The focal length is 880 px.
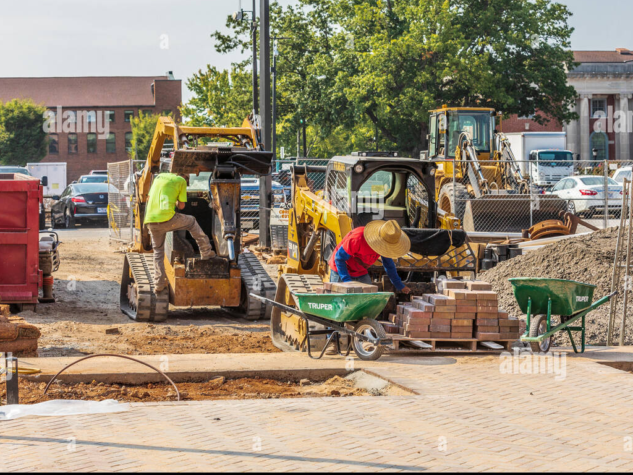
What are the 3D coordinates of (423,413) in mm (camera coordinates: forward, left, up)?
(7593, -928, -1522)

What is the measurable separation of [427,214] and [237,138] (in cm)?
365

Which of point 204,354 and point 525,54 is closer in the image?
point 204,354

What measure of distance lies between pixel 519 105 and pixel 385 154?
97.0 ft

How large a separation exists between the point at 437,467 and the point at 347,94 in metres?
34.7

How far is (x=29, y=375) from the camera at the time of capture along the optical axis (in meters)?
8.89

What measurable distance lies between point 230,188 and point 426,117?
2676 centimetres

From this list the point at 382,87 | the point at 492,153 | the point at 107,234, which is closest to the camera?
the point at 492,153

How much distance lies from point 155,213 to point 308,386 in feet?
16.3

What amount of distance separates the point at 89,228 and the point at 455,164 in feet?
56.2

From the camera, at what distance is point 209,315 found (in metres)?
15.0

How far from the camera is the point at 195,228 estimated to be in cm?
1349

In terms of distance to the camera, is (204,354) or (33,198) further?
(33,198)

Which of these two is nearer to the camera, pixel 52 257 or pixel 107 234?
pixel 52 257

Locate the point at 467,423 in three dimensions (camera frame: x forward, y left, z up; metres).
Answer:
(7.26, -1.25, -1.54)

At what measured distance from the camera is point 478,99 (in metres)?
40.9

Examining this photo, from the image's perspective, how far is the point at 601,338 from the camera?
13328 mm

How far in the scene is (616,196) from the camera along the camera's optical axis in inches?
1277

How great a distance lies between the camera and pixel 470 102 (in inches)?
1611

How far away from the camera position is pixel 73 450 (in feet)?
20.7

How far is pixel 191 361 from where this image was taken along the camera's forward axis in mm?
9993

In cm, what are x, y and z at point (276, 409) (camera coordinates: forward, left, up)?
(775, 35, -151)

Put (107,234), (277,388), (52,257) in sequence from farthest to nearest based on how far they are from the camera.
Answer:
(107,234) → (52,257) → (277,388)
